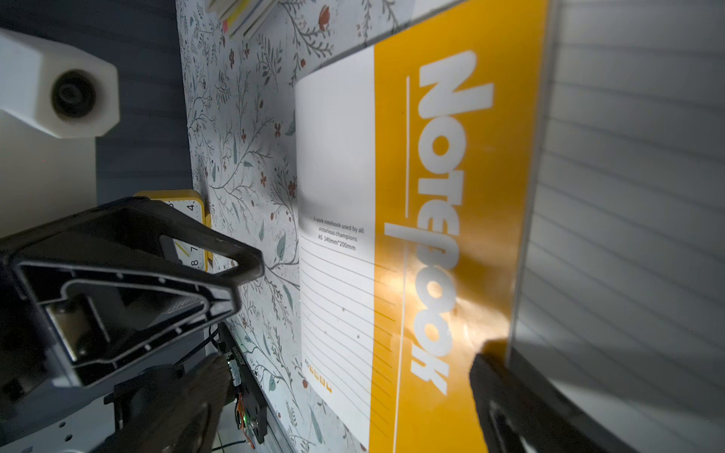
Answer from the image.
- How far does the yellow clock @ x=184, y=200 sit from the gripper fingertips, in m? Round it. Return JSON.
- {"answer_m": 0.43}
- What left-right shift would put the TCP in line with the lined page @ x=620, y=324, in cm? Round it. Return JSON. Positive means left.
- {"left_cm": -8}
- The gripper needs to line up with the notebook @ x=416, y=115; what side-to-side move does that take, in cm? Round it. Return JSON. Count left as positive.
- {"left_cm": -3}
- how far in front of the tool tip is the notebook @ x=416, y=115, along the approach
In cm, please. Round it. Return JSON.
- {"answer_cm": 6}
